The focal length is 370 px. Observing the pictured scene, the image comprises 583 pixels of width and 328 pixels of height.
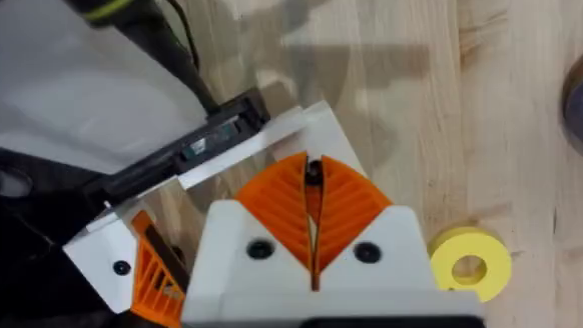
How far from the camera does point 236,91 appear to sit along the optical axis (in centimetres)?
36.7

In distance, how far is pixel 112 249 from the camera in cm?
21.4

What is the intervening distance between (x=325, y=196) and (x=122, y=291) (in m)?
0.140

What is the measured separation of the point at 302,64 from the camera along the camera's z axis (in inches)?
14.03

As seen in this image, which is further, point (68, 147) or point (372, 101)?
point (372, 101)

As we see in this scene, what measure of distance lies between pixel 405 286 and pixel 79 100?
0.410 ft

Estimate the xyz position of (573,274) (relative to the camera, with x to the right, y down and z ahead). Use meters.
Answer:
(0.315, 0.124, 0.403)

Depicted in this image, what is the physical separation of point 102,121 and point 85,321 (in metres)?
1.672

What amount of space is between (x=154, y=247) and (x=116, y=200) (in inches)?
1.58

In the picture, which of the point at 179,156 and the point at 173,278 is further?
the point at 173,278

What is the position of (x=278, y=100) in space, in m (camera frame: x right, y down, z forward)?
(-0.013, -0.064, 0.367)

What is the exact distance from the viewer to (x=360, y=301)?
0.355 ft

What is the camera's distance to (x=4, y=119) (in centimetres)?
11.8

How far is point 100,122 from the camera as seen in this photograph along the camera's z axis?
5.57 inches

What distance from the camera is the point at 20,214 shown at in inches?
53.76

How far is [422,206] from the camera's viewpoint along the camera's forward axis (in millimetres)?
390

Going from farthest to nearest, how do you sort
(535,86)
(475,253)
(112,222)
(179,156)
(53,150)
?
(475,253) > (535,86) > (112,222) > (179,156) > (53,150)
